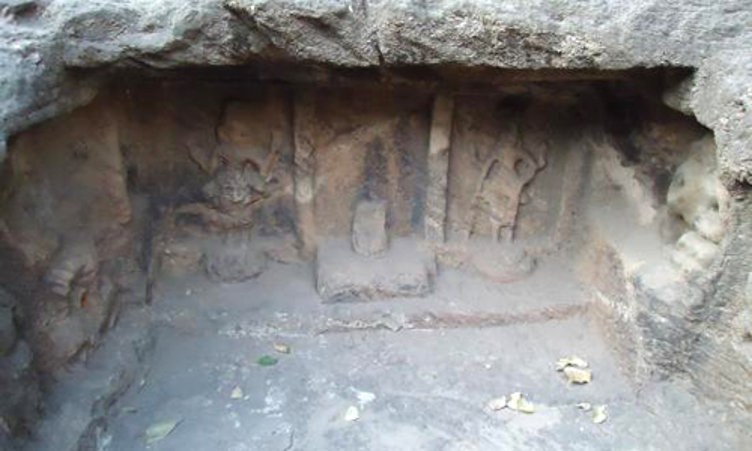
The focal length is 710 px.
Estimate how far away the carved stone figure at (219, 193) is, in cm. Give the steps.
Edges: (179, 205), (260, 205)
Actual span ≈ 32.0 cm
Span in the image = 260 - 179 = 81 px
Depth = focal length × actual span / span in the image = 710 × 32.0 / 81 = 280.5 cm
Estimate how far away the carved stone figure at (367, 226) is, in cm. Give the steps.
Edges: (366, 199), (369, 255)
Actual span ≈ 22.8 cm
Span in the image = √((369 - 366)² + (255 - 199)²) = 56 px
Depth = focal length × actual span / span in the image = 710 × 22.8 / 56 = 289.1 cm
